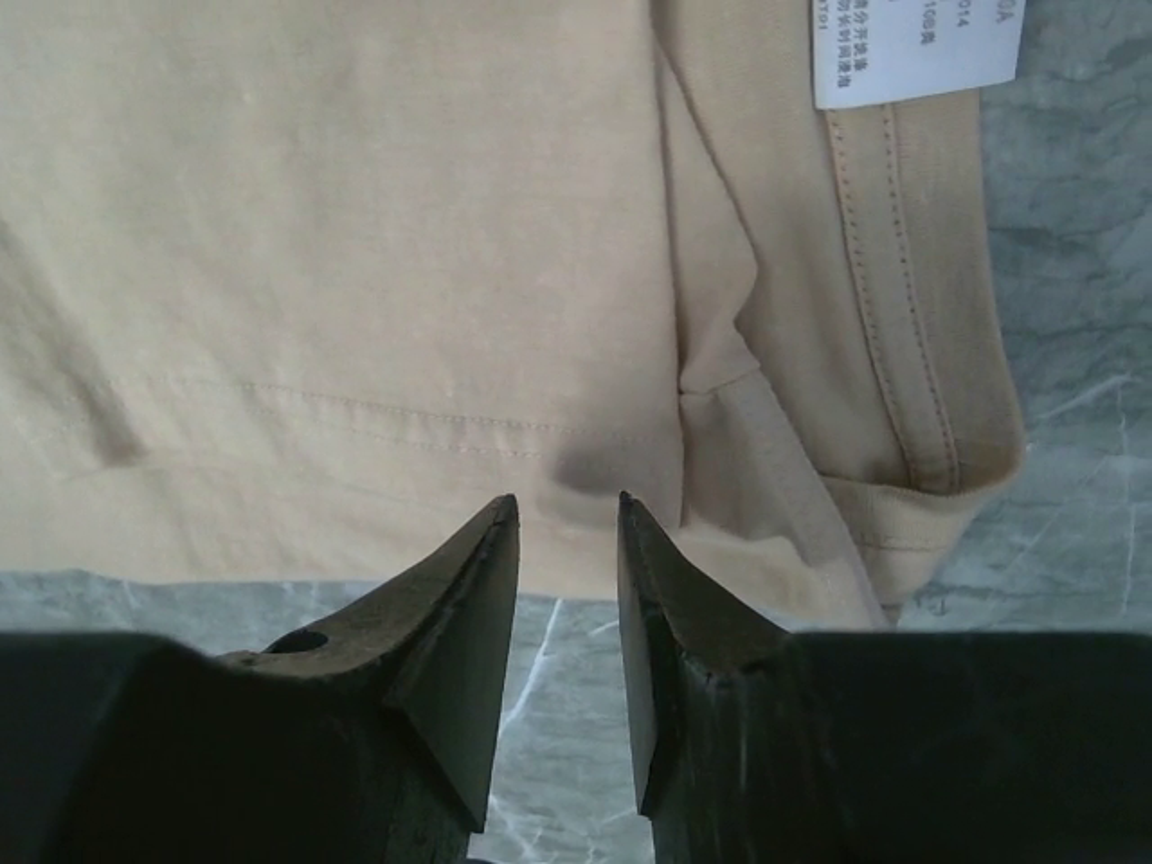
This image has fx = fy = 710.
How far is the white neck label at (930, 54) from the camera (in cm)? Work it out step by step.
Physical size: about 3.2 cm
Opposite edges: (814, 54), (1017, 54)
Apparent size = 1017 - 814 = 203 px
Distance = focal length * physical size / apparent size = 710 * 3.2 / 203 = 11.2 cm
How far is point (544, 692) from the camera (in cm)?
24.1
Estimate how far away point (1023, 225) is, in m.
0.129
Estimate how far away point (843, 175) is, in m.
0.130
